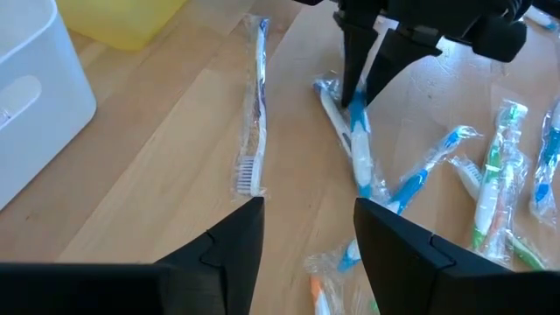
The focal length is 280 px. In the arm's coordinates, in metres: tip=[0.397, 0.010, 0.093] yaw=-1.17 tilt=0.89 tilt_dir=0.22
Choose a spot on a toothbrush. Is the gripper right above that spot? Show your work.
Toothbrush: at (248, 186)
Going straight down, the gripper lands at: (267, 257)
Offset right in the picture ≈ -0.016 m
Offset up in the picture ≈ 0.049 m
Picture right, in the arm's axes = (cos(yaw), sin(yaw)) = (cos(-1.17), sin(-1.17)) = (0.390, -0.921)
Picture up, in the arm's axes = (-sin(yaw), cos(yaw)) = (0.921, 0.390)
Move = offset right · picture right + offset up · picture up = -0.016 · (0.390, -0.921) + 0.049 · (0.921, 0.390) = (0.039, 0.034) m
New position = tip + move = (0.397, 0.010) + (0.039, 0.034) = (0.436, 0.044) m
Distance to move = √(0.039² + 0.034²) = 0.052 m
Lined up (within 0.02 m)? 0.052 ≥ 0.02, so no
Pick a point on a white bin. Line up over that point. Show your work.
White bin: at (47, 100)
Going straight down, the gripper lands at: (267, 257)
Offset right in the picture ≈ -0.140 m
Offset up in the picture ≈ 0.075 m
Picture right, in the arm's axes = (cos(yaw), sin(yaw)) = (cos(-1.17), sin(-1.17)) = (0.390, -0.921)
Picture up, in the arm's axes = (-sin(yaw), cos(yaw)) = (0.921, 0.390)
Move = offset right · picture right + offset up · picture up = -0.140 · (0.390, -0.921) + 0.075 · (0.921, 0.390) = (0.014, 0.158) m
New position = tip + move = (0.397, 0.010) + (0.014, 0.158) = (0.411, 0.168) m
Distance to move = √(0.014² + 0.158²) = 0.159 m
Lined up to begin with (within 0.02 m)? 0.159 ≥ 0.02, so no
